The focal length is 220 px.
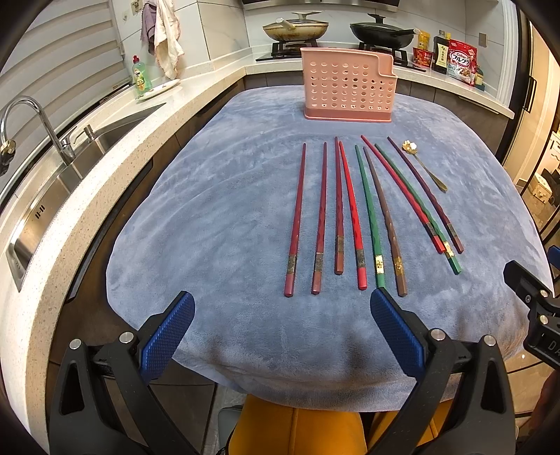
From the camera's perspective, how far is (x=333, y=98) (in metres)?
0.343

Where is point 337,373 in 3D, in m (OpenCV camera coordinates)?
(0.044, 0.115, 0.136)

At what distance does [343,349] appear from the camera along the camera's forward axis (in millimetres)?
147

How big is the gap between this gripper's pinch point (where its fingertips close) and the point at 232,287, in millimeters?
77

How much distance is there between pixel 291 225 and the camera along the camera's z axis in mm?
226

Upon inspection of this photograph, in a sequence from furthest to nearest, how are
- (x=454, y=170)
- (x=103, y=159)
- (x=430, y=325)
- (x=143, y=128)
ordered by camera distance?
(x=143, y=128) → (x=103, y=159) → (x=454, y=170) → (x=430, y=325)

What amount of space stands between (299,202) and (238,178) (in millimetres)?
94

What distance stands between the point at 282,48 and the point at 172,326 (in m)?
1.162

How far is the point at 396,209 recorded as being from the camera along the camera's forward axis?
22.8 centimetres

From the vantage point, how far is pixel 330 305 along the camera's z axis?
171 mm

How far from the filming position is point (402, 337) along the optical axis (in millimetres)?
72

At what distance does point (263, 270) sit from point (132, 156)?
295mm

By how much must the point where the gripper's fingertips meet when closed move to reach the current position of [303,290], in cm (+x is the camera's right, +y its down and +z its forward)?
(2.1, 2.1, 5.2)

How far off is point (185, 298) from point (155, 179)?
0.341 meters

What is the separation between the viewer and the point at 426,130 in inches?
13.59

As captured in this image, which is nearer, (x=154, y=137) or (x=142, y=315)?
(x=142, y=315)

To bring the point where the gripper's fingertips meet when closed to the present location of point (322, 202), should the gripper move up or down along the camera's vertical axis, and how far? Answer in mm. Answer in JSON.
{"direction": "up", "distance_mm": 63}

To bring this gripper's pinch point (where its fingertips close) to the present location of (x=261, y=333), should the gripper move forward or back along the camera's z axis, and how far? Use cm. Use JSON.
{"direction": "forward", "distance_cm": 3.2}

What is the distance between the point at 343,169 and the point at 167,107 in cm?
44.8

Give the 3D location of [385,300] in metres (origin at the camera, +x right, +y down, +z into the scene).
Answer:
(0.053, 0.037, 0.095)

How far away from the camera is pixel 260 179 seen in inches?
10.88

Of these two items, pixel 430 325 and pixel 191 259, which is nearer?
pixel 430 325

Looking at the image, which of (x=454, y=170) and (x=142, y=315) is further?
(x=454, y=170)

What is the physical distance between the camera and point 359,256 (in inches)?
7.55

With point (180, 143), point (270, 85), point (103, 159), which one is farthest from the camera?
point (270, 85)

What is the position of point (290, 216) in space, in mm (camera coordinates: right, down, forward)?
(11, -12, 234)

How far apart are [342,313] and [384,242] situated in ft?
0.285
